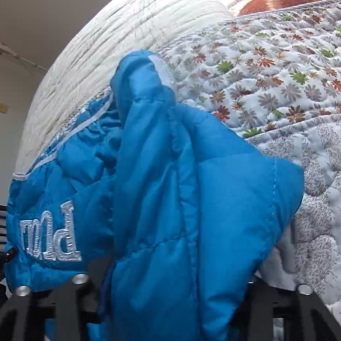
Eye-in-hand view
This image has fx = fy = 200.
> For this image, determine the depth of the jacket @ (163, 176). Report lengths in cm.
8.6 cm
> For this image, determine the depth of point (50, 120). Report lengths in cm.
43.3 cm
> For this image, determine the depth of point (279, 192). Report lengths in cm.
7.3 cm
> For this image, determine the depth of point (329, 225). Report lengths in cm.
8.3 cm
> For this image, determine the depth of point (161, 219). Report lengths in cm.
8.1 cm
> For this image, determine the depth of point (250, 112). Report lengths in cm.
12.9 cm
